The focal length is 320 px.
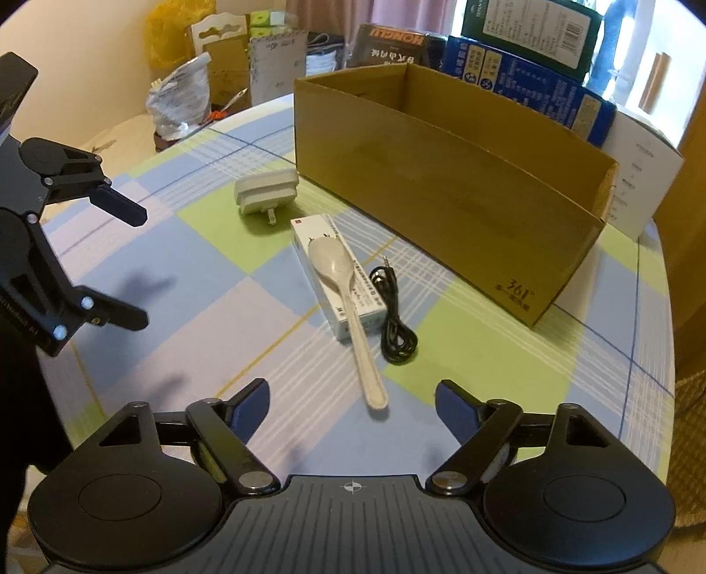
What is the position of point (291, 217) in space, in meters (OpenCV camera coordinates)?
(-0.063, -0.093, 0.340)

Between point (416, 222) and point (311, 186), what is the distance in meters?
0.149

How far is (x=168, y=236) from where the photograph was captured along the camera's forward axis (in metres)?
0.309

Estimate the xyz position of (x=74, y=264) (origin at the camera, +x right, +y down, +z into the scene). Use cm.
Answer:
(-31.3, -4.6, 27.2)

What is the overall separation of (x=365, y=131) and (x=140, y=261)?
0.256 m

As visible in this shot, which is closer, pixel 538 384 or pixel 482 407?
pixel 482 407

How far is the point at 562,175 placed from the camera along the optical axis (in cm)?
33.4

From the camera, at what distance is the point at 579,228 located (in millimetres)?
187

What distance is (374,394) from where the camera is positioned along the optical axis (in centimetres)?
21.2

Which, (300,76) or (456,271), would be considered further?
(300,76)

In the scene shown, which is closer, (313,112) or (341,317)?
(341,317)

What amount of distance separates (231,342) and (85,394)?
5.47 inches

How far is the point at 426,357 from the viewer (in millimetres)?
251

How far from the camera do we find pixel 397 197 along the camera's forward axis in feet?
0.993

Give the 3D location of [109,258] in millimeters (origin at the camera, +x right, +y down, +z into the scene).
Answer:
(-260, -51, 283)

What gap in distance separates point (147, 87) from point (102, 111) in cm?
24.8

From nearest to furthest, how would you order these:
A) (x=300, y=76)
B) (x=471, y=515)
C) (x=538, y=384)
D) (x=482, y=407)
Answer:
(x=471, y=515), (x=482, y=407), (x=538, y=384), (x=300, y=76)

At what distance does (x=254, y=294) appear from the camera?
0.274 metres

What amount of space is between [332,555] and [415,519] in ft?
0.052

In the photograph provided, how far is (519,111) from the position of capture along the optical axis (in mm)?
325

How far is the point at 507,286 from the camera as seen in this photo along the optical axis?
0.268m

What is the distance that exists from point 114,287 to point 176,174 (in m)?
0.206

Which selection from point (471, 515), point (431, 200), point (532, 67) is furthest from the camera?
point (532, 67)
